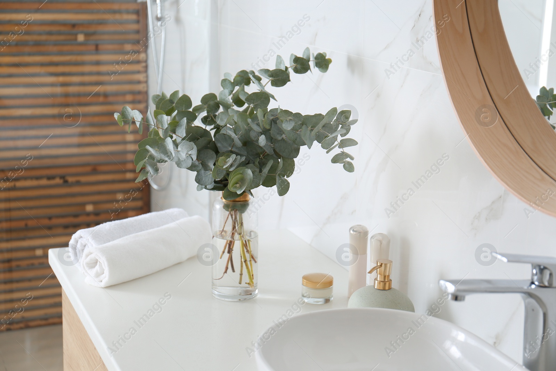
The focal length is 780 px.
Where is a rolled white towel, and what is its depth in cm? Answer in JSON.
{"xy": [144, 251], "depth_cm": 155.1}
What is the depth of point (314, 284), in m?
1.427
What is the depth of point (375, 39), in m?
1.484
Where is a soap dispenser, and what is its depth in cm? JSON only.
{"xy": [381, 291], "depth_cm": 132.3}
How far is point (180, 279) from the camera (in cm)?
155.5
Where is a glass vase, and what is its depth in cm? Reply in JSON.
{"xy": [235, 249], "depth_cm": 145.7}
